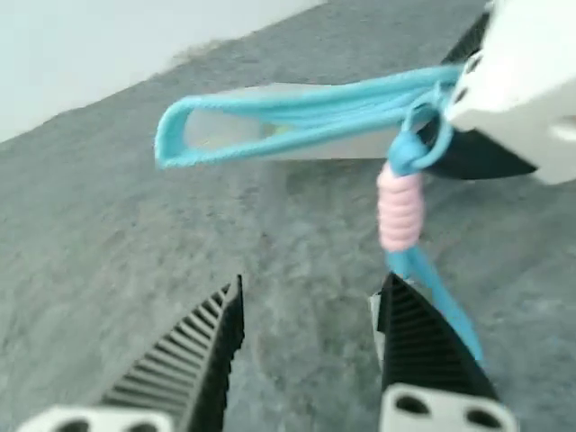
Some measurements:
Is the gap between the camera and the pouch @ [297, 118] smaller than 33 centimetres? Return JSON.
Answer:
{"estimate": true}
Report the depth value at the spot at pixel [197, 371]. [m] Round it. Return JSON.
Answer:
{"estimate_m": 0.09}
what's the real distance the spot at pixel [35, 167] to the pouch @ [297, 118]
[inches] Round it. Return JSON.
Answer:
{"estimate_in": 13}
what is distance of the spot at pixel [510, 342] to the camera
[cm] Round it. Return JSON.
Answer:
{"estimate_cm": 20}
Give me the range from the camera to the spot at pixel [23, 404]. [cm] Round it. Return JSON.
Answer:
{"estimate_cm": 24}
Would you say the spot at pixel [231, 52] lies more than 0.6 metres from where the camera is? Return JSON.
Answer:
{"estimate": false}
